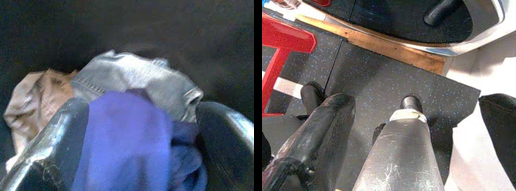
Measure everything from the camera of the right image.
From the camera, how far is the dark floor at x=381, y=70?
The distance from the camera to the dark floor at x=381, y=70 is 61.8cm.
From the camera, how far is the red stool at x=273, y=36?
The distance from the camera to the red stool at x=273, y=36 is 46.8cm.
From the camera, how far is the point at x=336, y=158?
The distance from the camera to the point at x=336, y=158 is 7.3cm.
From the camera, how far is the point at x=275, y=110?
The distance from the camera to the point at x=275, y=110 is 66.2cm.
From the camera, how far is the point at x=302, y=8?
The distance from the camera to the point at x=302, y=8 is 70.0cm.
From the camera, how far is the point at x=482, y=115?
The distance from the camera to the point at x=482, y=115 is 10.4cm.
